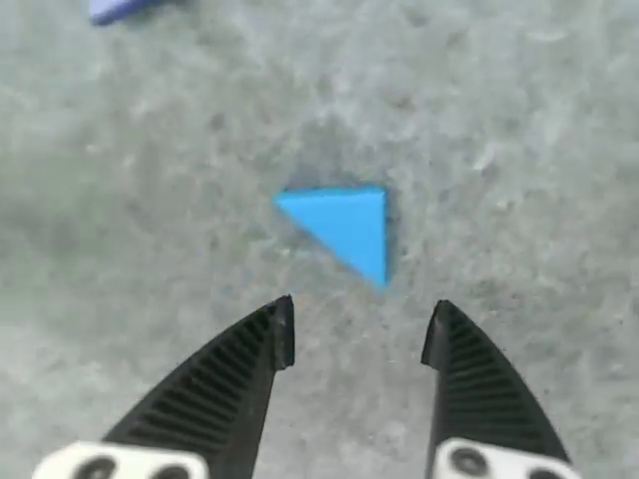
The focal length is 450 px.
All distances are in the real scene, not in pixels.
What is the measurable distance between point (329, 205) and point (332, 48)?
45mm

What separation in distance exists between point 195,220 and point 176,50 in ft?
0.175

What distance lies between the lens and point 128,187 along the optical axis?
0.151m

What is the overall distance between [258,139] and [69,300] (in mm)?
98

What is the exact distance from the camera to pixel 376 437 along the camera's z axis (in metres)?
0.194

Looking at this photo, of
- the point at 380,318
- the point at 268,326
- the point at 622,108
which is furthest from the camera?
the point at 380,318

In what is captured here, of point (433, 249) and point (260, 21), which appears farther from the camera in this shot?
point (433, 249)

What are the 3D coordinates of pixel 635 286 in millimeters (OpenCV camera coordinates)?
(111, 18, 157)

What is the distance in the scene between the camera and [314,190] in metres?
0.146

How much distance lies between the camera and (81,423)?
0.653 ft

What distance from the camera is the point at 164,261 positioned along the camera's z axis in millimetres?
163

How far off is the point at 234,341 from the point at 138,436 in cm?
3.1

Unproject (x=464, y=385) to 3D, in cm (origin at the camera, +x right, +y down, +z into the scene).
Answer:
(3.1, 3.1, 9.3)

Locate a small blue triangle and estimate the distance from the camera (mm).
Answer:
(341, 228), 143 mm

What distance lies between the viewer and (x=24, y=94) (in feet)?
0.459

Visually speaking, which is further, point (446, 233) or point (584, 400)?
point (584, 400)

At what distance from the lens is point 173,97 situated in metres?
0.138

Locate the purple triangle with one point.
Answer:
(120, 9)

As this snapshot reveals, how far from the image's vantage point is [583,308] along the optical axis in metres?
0.162
